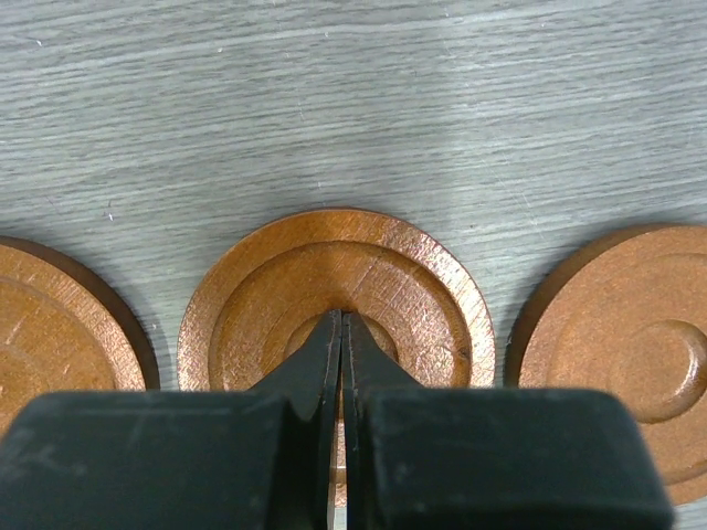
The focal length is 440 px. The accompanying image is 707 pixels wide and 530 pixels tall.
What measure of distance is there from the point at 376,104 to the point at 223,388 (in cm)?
11.0

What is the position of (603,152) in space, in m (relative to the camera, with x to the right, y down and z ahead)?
(0.088, -0.040, 0.147)

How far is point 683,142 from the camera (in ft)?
0.485

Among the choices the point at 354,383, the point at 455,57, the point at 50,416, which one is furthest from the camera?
the point at 455,57

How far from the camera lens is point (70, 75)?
13.5 cm

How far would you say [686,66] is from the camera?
14.3cm

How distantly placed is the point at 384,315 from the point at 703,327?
0.114 m

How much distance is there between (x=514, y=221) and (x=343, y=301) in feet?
0.216

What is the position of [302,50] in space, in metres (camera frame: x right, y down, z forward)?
(-0.014, -0.069, 0.136)

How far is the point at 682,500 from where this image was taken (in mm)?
165

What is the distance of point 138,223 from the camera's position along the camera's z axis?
0.145 m

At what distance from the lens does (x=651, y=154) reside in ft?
0.486

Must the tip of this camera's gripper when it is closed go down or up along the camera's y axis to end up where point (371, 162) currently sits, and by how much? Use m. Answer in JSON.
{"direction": "up", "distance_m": 0.053}

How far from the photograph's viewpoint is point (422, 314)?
5.91 inches

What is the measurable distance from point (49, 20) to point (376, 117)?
104 millimetres

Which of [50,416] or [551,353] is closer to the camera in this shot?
[50,416]

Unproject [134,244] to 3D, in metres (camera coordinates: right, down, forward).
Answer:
(-0.072, -0.009, 0.146)

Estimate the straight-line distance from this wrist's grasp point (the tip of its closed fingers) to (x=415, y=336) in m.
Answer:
0.027

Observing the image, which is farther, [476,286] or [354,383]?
[476,286]

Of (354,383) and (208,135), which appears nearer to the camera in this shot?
(354,383)

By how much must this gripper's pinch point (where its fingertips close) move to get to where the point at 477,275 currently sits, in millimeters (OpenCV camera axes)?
(48, -16, 5)

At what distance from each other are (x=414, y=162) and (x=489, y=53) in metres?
0.042

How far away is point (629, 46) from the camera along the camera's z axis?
0.461 feet

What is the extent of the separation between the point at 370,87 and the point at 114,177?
8.9 cm

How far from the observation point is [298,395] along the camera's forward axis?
7.7cm

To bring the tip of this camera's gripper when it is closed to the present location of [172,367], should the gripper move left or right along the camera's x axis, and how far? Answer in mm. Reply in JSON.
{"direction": "left", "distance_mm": 61}

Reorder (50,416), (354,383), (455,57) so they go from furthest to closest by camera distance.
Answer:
(455,57)
(354,383)
(50,416)
